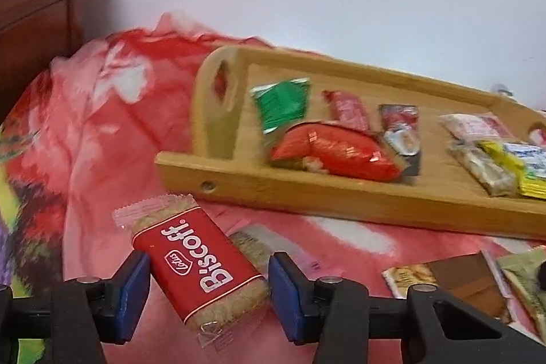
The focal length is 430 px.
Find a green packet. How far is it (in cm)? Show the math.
Position in the image: (280, 102)
Edges: (258, 111), (309, 95)
Size in the image = sqrt((309 - 258)^2 + (111 - 95)^2) = 53 px
Actual size ≈ 4.7 cm
Depth = focal length * actual size / size in the image = 430 * 4.7 / 53 = 38.1 cm
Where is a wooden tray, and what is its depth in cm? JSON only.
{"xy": [226, 167], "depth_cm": 26.3}
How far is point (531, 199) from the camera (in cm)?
28.6
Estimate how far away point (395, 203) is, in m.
0.256
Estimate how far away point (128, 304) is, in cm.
10.6
